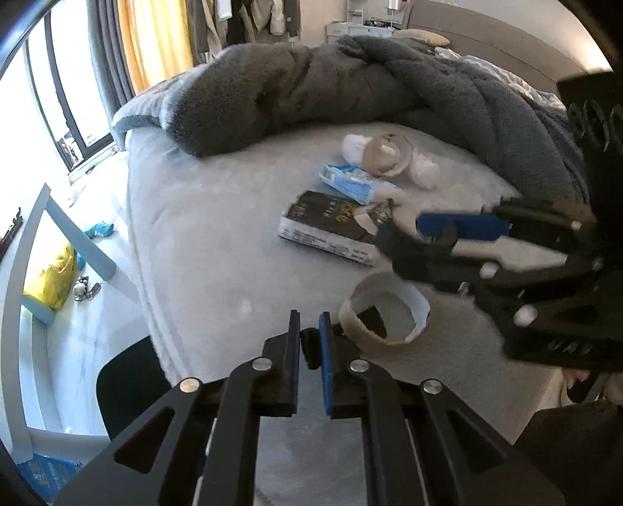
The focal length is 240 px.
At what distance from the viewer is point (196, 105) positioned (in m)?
0.19

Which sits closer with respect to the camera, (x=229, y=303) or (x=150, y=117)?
(x=229, y=303)

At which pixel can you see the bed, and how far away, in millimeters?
(218, 233), 183 millimeters

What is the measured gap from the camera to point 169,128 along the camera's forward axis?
212 millimetres

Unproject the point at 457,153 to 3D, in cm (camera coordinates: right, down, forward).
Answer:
(23.4, -16.6, 29.8)

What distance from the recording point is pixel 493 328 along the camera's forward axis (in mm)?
128

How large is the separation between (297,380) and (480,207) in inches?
10.10

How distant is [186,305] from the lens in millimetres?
149

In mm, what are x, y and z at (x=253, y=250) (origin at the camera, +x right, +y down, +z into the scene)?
(-41, -6, 171)

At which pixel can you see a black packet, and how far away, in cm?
(331,230), 15.5 cm

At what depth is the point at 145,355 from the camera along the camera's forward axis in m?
0.28

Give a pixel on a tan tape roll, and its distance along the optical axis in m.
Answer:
[384,315], 0.138 m

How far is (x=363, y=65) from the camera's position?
284 mm

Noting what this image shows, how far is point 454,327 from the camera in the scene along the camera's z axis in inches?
5.17

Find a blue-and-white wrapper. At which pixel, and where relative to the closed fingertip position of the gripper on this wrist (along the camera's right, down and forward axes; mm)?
[352,182], offset (35, -96, 53)

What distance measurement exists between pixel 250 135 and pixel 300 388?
27.9 centimetres

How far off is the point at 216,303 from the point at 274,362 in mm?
83

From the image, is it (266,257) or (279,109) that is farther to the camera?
(279,109)

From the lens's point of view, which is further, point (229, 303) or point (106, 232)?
point (106, 232)

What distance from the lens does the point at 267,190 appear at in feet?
0.70

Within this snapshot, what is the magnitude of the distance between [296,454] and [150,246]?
0.21 metres
